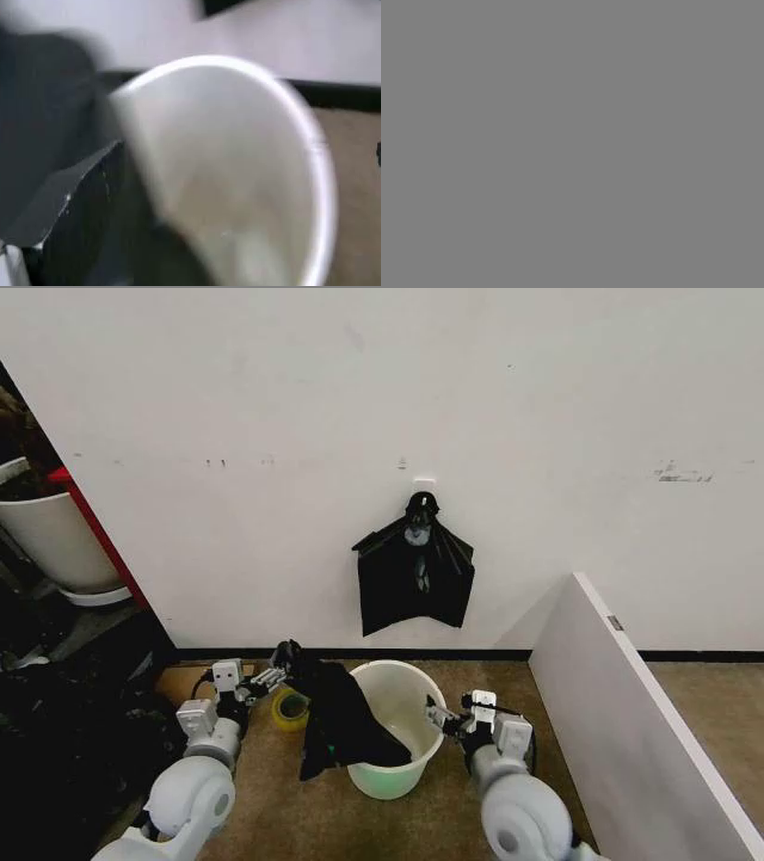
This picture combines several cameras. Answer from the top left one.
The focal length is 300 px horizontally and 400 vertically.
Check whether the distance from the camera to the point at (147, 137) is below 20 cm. No
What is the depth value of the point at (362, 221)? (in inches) Estimated at 18.5 in.
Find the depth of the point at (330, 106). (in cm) About 58.4 cm from the camera.
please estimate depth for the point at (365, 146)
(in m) 0.528 m, roughly.
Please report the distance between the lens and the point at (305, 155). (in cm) It's about 27.1 cm away.
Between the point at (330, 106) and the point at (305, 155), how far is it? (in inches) Estimated: 14.4 in.
